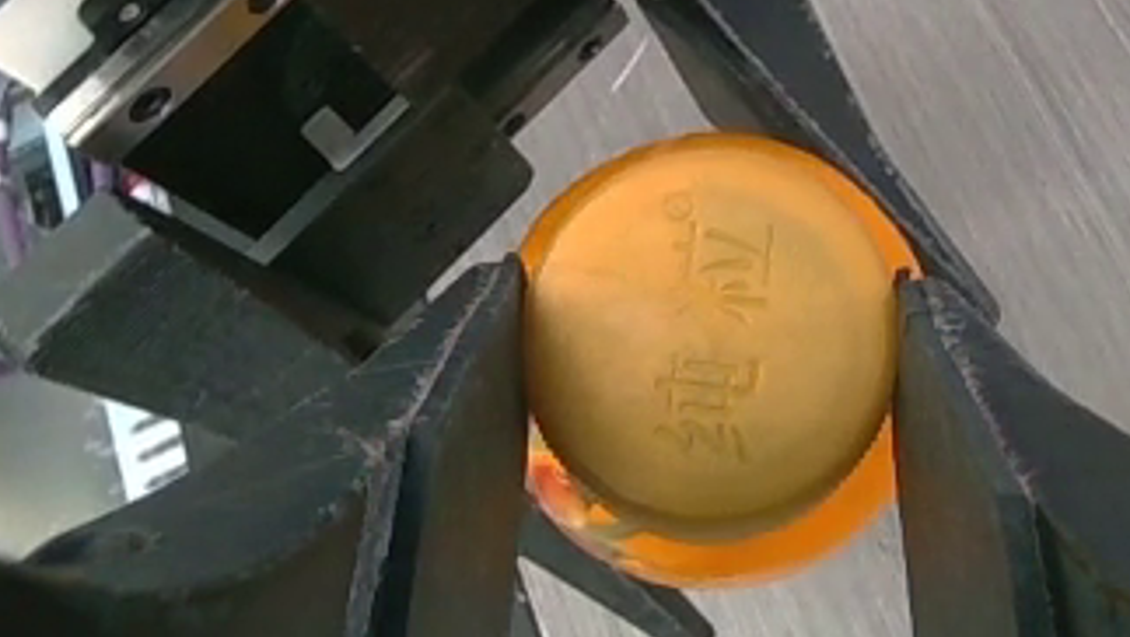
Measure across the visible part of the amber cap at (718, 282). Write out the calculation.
Real size ≈ 4.2 cm
Edge pixels: (718, 134), (718, 544)
Apparent size = 544 - 134 = 410 px
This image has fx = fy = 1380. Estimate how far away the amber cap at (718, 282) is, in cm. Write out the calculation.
Distance = focal length * real size / apparent size = 1380 * 4.2 / 410 = 14.1 cm
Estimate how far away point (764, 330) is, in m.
0.137
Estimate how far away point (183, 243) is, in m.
0.166
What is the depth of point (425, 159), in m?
0.220
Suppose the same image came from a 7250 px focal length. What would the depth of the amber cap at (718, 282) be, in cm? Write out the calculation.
Distance = focal length * real size / apparent size = 7250 * 4.2 / 410 = 74.3 cm
